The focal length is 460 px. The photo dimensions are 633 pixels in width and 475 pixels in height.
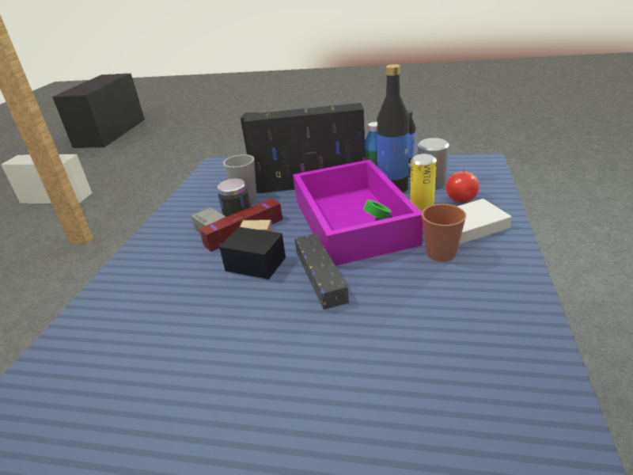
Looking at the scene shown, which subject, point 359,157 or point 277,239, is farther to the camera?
point 359,157

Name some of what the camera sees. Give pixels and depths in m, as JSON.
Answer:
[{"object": "box", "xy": [253, 252], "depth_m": 0.881}, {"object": "bottle", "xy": [393, 132], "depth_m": 1.068}]

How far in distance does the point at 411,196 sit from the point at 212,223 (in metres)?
0.450

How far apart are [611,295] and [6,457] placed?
1.931 m

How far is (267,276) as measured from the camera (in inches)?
35.47

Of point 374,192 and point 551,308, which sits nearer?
point 551,308

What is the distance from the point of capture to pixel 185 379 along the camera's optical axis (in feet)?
2.333

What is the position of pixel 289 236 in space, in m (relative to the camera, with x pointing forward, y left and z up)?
(1.034, 0.059, 0.003)

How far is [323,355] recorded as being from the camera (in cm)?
72.7

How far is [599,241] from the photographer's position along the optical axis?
2.073 meters

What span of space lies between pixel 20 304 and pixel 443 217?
1.975m

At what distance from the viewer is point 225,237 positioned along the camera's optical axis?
1.016 meters

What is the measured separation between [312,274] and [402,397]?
0.283 meters

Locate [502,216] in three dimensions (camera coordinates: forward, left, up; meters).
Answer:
(0.969, -0.390, 0.044)

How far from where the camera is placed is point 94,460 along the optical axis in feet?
1.998

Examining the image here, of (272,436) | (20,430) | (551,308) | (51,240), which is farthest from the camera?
(51,240)

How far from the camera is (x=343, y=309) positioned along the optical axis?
0.814 m

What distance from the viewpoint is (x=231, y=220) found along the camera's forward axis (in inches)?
40.34
